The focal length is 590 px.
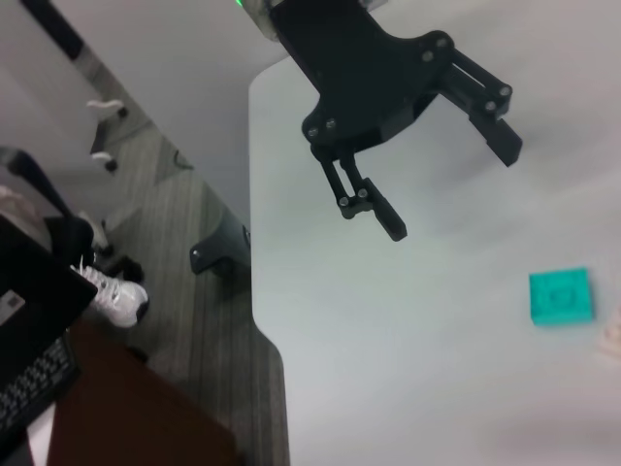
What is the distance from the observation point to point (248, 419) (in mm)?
1314

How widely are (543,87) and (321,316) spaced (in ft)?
0.81

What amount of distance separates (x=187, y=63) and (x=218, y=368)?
0.94 metres

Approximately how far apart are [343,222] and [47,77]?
229.6 cm

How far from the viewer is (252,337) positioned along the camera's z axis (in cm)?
145.0

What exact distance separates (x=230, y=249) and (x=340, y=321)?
1115 millimetres

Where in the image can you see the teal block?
(560, 296)

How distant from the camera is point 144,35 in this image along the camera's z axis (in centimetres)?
64.3

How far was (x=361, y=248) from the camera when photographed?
447 millimetres

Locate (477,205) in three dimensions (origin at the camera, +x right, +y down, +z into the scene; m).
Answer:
(0.115, -0.022, 0.417)

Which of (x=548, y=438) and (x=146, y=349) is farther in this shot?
(x=146, y=349)

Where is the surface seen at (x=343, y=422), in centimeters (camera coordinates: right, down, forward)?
(1.7, 11.5, 36.5)

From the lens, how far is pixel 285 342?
42.9cm

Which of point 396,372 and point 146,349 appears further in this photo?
point 146,349

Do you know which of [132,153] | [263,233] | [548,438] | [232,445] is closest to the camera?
[548,438]

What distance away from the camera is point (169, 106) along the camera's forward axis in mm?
709

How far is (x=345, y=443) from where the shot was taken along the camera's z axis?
35.5 cm

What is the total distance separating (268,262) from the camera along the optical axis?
489mm
